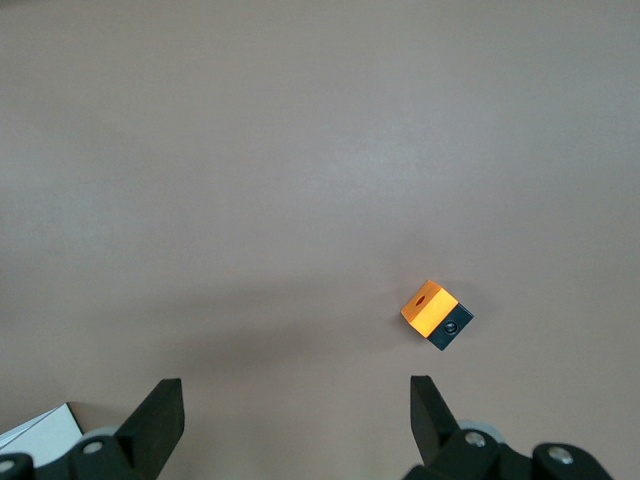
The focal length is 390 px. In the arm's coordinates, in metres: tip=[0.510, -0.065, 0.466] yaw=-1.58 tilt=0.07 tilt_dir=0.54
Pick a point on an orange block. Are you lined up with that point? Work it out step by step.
Orange block: at (435, 312)
Going straight down, the gripper lands at: (323, 261)
Error right in the image ≈ 0.164 m
Error up in the image ≈ -0.069 m
Image right, in the arm's axes = (cos(yaw), sin(yaw)) = (cos(-1.58), sin(-1.58)) = (-0.009, -1.000)
Image up, in the arm's axes = (-sin(yaw), cos(yaw)) = (1.000, -0.009)
Move = error right * image right + error up * image up = 0.164 * (-0.009, -1.000) + (-0.069) * (1.000, -0.009) = (-0.070, -0.163) m
Goal = tip + move = (0.510, -0.065) + (-0.070, -0.163) = (0.440, -0.228) m
Distance to move = sqrt((-0.070)^2 + (-0.163)^2) = 0.177 m
Lined up (within 0.02 m)? 0.177 >= 0.02, so no
